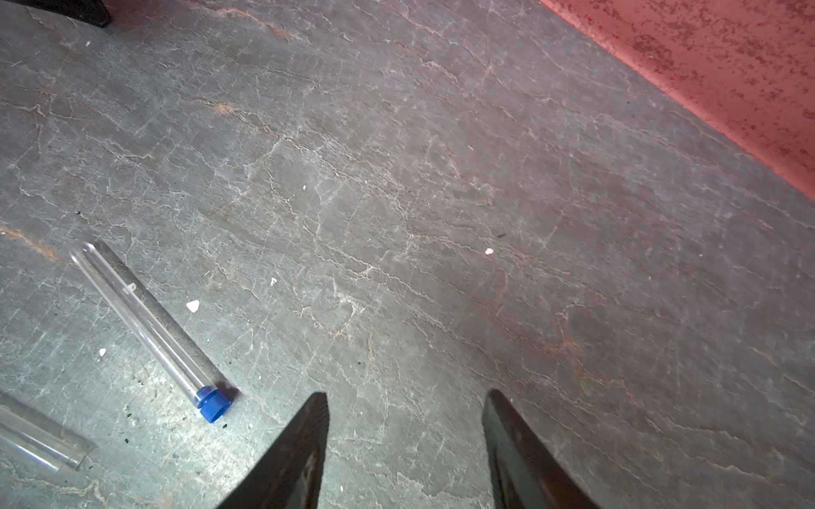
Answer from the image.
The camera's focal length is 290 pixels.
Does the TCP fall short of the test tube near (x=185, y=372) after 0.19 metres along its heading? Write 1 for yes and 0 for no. 0
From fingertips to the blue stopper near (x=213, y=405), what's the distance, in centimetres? 16.5 centimetres.
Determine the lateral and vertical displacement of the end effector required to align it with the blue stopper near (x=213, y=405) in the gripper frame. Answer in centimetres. Left: 12.7 centimetres, down: 8.3 centimetres.
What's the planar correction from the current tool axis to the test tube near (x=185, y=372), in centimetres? Left: 15.4 centimetres, down: 7.2 centimetres.
